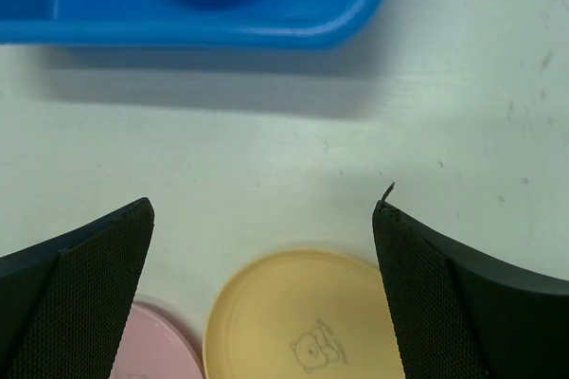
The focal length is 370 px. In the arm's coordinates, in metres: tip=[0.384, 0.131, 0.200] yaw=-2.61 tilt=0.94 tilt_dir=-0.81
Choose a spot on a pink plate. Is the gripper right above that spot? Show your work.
Pink plate: pixel (156, 358)
Spot straight below the gripper: (332, 191)
Error right in the picture: about -0.177 m
Error up in the picture: about -0.173 m
Picture right, in the arm's axes = (cos(yaw), sin(yaw)) = (cos(-2.61), sin(-2.61)) = (-0.862, -0.507)
Picture up, in the arm's axes = (-sin(yaw), cos(yaw)) = (0.507, -0.862)
Move = error right * picture right + error up * picture up = -0.177 * (-0.862, -0.507) + (-0.173) * (0.507, -0.862) = (0.065, 0.239) m
Goal = tip + move = (0.384, 0.131) + (0.065, 0.239) = (0.449, 0.370) m
Length of the move = sqrt(0.065^2 + 0.239^2) = 0.248 m
Lined up (within 0.02 m)? 0.248 >= 0.02, so no
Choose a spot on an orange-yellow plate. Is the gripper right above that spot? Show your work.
Orange-yellow plate: pixel (299, 320)
Spot straight below the gripper: (332, 191)
Error right in the picture: about -0.029 m
Error up in the picture: about -0.116 m
Picture right, in the arm's axes = (cos(yaw), sin(yaw)) = (cos(-2.61), sin(-2.61)) = (-0.862, -0.507)
Picture up, in the arm's axes = (-sin(yaw), cos(yaw)) = (0.507, -0.862)
Move = error right * picture right + error up * picture up = -0.029 * (-0.862, -0.507) + (-0.116) * (0.507, -0.862) = (-0.034, 0.115) m
Goal = tip + move = (0.384, 0.131) + (-0.034, 0.115) = (0.350, 0.246) m
Length of the move = sqrt((-0.034)^2 + 0.115^2) = 0.120 m
Lined up (within 0.02 m)? 0.120 >= 0.02, so no
